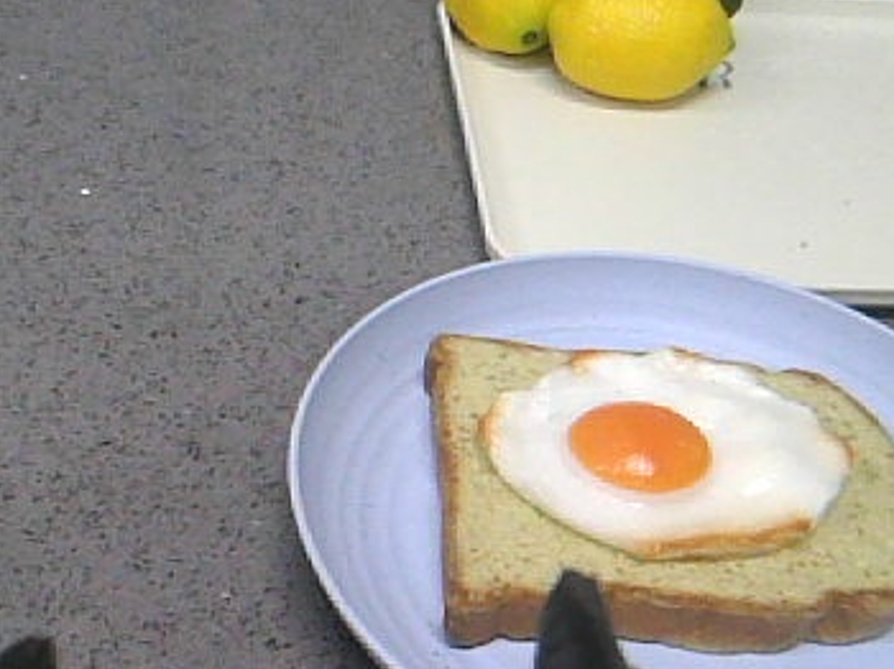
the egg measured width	10.4 cm
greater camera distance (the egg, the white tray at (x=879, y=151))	the white tray
